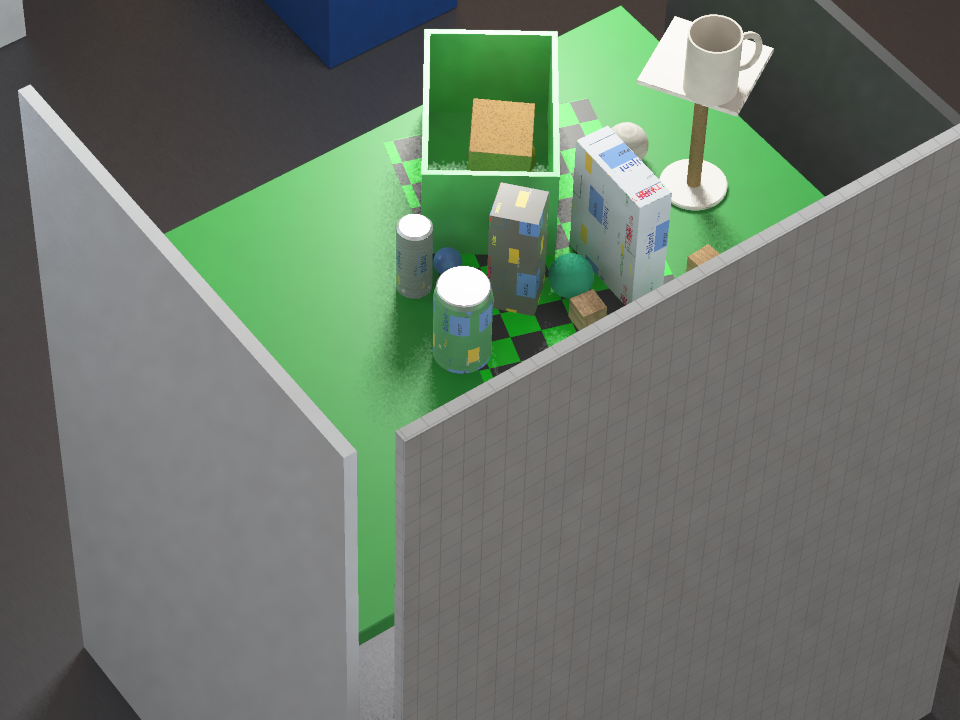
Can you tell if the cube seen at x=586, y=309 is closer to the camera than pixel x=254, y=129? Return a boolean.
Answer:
True
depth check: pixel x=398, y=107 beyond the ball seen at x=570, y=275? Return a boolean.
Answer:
True
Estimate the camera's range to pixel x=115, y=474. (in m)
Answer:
4.99 metres.
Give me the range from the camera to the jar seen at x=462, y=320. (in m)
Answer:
4.70 metres.
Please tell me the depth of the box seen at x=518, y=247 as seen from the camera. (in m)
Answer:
4.76 metres.
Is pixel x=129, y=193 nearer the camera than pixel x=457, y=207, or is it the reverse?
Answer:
Pixel x=457, y=207.
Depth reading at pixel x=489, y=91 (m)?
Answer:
5.10 metres.
